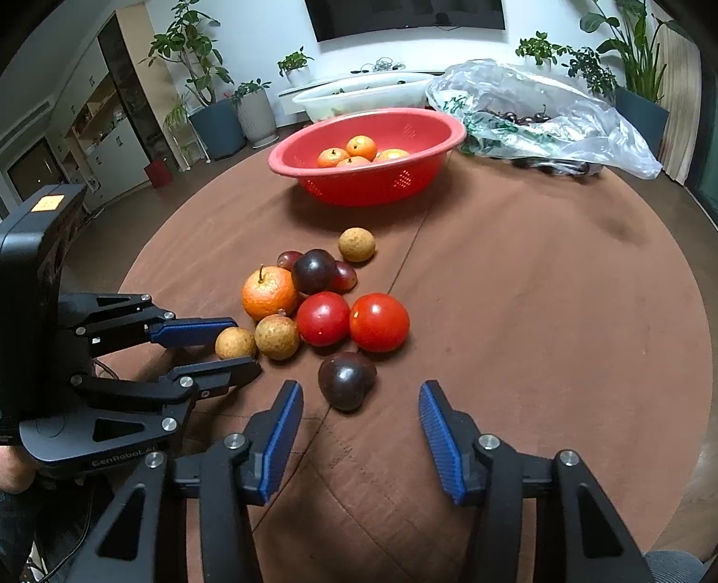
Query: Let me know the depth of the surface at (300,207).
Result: 287 mm.
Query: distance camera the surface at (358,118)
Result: 319 mm.
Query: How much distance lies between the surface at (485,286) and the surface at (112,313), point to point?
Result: 246 mm.
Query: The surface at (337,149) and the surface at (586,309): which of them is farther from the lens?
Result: The surface at (337,149).
